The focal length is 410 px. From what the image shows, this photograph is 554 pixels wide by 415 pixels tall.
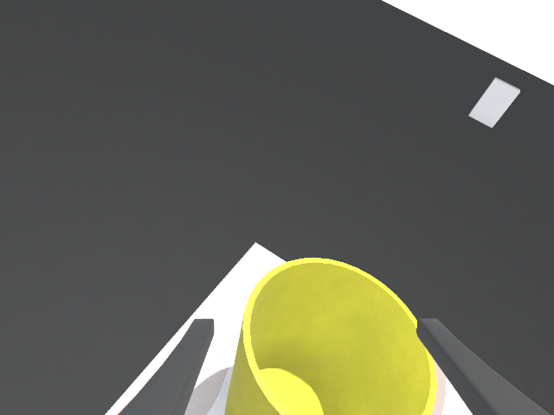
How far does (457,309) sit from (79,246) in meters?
1.14

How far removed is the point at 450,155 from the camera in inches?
82.49

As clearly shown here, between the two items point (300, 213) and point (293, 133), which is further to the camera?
point (293, 133)

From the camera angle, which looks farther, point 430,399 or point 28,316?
point 28,316

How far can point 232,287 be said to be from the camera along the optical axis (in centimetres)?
30.0

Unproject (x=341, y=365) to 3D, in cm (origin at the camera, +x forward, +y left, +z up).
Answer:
(23.9, -3.7, -9.1)

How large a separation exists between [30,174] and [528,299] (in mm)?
1682

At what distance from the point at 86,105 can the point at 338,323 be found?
1.50 meters

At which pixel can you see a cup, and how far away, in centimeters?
[329,347], 24.2 centimeters

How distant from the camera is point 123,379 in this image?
2.864 ft

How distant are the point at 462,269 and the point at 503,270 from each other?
0.20 metres

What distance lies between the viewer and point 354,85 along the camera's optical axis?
7.714 ft

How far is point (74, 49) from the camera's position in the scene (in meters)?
1.72

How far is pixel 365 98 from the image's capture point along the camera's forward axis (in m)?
2.27

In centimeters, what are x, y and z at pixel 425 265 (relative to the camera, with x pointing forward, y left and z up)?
(143.1, -51.4, -20.2)

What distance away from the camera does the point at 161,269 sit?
1.09 meters

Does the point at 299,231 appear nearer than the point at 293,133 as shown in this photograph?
Yes

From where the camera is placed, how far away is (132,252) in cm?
110.3
